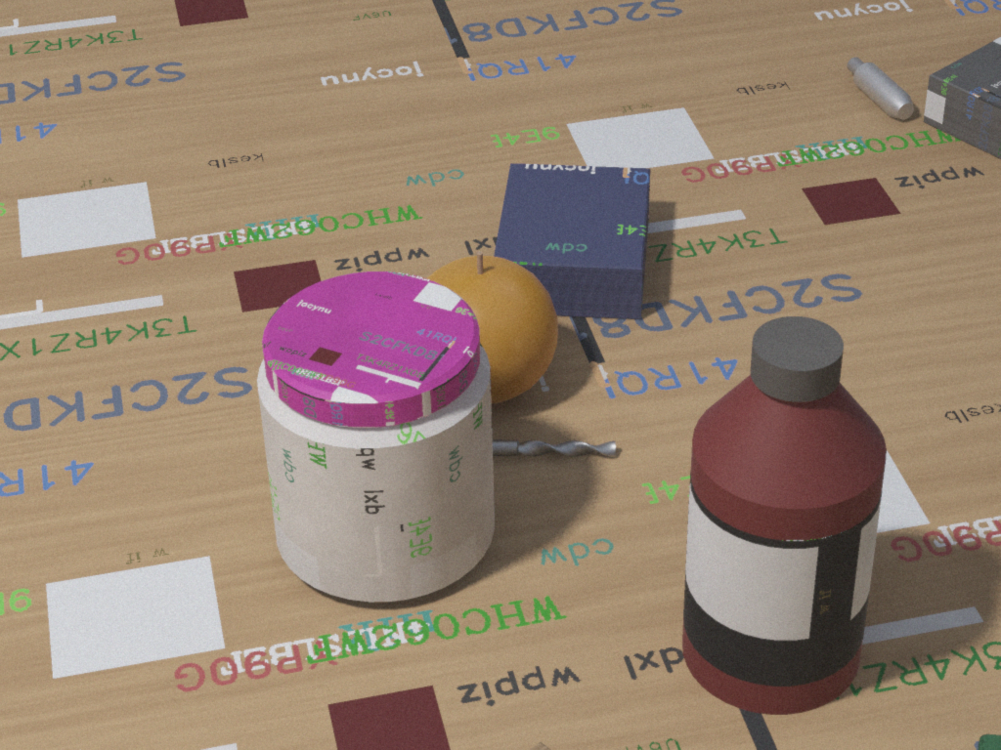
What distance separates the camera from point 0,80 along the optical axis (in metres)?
1.104

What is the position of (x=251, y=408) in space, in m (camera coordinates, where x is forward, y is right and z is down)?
(0.874, -0.108, 0.015)

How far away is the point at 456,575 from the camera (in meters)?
0.778

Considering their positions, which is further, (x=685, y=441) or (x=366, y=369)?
(x=685, y=441)

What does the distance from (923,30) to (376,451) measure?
0.538 metres

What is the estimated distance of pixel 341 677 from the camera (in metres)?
0.748

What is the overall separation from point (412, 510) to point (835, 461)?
0.538ft

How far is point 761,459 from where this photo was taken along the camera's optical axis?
66.9cm

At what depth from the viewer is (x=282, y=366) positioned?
72.9 centimetres

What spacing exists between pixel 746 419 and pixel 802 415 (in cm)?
1.9

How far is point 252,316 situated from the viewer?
36.50 inches

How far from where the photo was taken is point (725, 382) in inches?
34.72

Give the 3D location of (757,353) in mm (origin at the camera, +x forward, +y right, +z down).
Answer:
(662, 84, -7)

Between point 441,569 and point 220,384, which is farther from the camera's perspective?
point 220,384

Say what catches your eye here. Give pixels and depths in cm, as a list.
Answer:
- plug (881,89): 105.2 cm
- box (580,234): 92.2 cm

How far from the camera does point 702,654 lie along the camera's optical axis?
731mm

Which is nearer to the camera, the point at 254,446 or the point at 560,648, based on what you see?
the point at 560,648

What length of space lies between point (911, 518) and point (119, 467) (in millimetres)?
328
